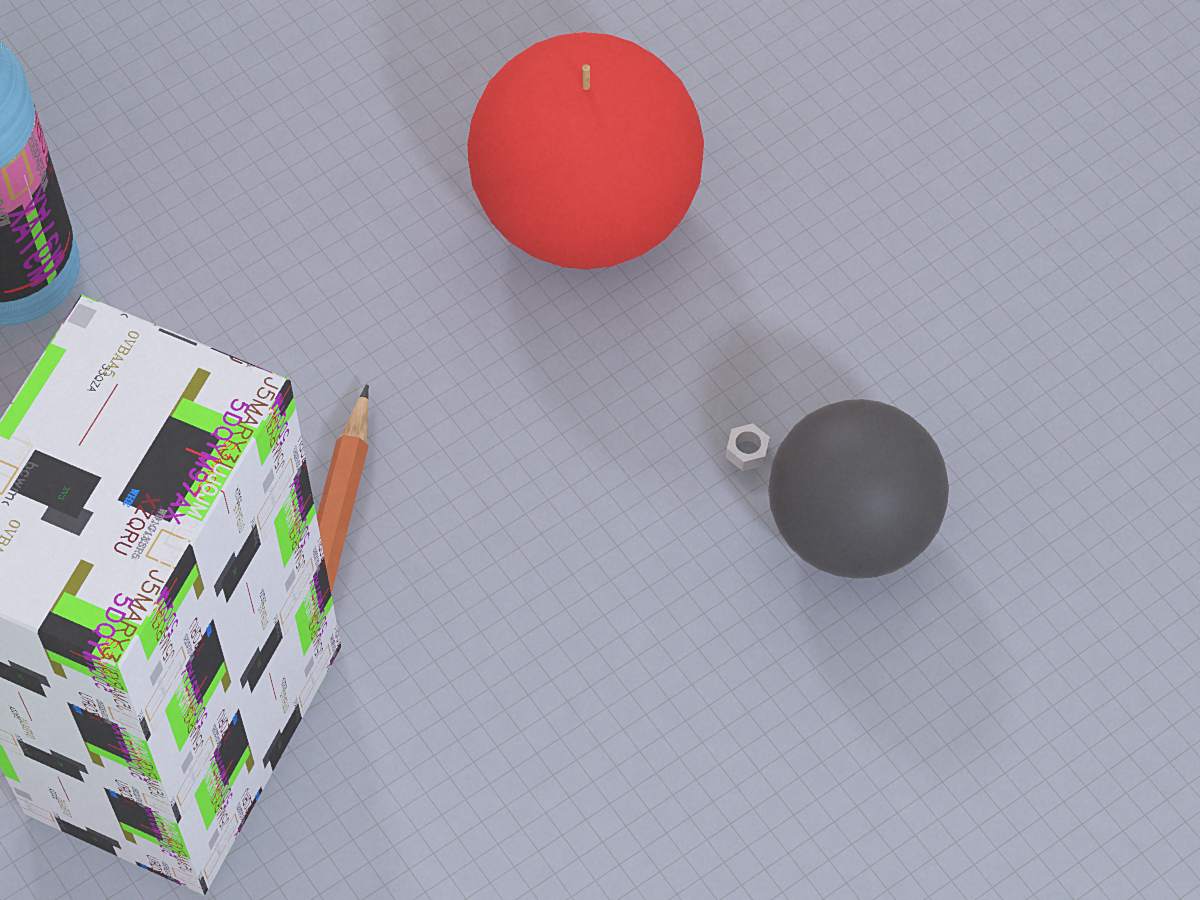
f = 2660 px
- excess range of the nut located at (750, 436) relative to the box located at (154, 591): 214 millimeters
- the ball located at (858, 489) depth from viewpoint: 814 millimeters
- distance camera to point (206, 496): 678 millimeters
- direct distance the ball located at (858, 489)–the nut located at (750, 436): 74 millimeters
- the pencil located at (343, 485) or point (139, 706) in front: point (139, 706)
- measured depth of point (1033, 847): 816 millimeters
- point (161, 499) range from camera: 678 millimeters
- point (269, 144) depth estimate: 938 millimeters
